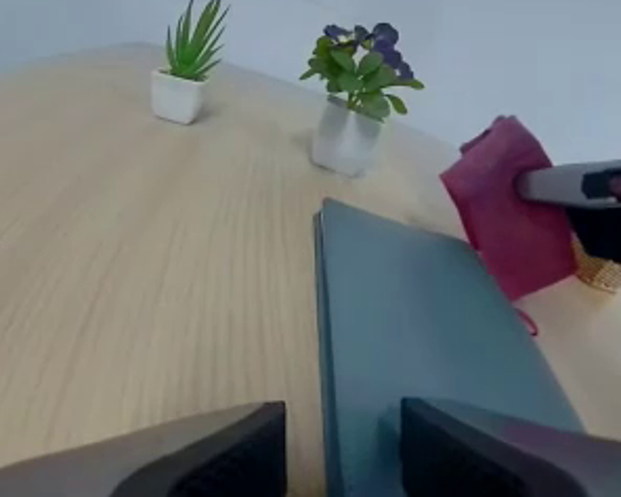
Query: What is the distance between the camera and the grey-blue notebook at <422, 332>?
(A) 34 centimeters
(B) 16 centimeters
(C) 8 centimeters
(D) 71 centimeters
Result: B
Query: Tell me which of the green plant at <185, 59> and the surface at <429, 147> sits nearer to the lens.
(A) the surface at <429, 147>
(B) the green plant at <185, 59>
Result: B
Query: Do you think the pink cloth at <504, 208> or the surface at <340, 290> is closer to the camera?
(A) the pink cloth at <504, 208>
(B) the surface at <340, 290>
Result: B
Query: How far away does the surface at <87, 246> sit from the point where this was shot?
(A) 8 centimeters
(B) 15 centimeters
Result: B
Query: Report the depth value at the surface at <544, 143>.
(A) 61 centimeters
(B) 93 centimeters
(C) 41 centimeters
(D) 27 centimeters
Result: B
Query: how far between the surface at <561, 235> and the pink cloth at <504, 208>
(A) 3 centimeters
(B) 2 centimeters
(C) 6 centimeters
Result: C
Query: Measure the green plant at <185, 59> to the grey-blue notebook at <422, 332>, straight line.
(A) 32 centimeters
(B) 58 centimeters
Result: A
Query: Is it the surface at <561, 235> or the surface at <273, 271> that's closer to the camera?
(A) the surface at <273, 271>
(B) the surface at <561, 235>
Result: A
